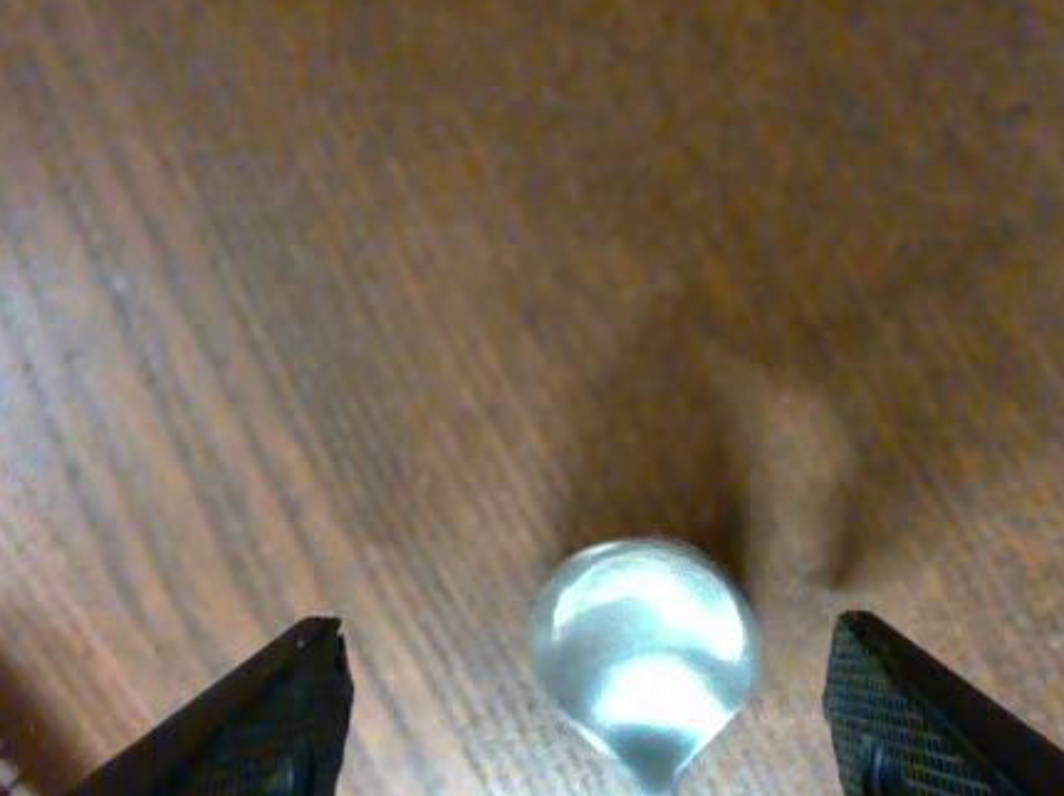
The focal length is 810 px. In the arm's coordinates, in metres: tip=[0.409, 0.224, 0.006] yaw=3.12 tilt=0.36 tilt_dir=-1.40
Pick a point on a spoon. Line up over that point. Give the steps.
Spoon: pixel (644, 629)
Where the gripper would land: (592, 634)
Error right in the image ≈ 0.007 m
Error up in the image ≈ 0.001 m
Image right, in the arm's axes = (cos(yaw), sin(yaw)) = (cos(3.12), sin(3.12)) = (-1.000, 0.022)
Image up, in the arm's axes = (-sin(yaw), cos(yaw)) = (-0.022, -1.000)
Move = error right × image right + error up × image up = 0.007 × (-1.000, 0.022) + 0.001 × (-0.022, -1.000) = (-0.007, -0.001) m
New position = tip + move = (0.409, 0.224) + (-0.007, -0.001) = (0.402, 0.223) m
Length of the move = √((-0.007)² + (-0.001)²) = 0.007 m
Lined up already (within 0.02 m)? 0.007 < 0.02, so yes
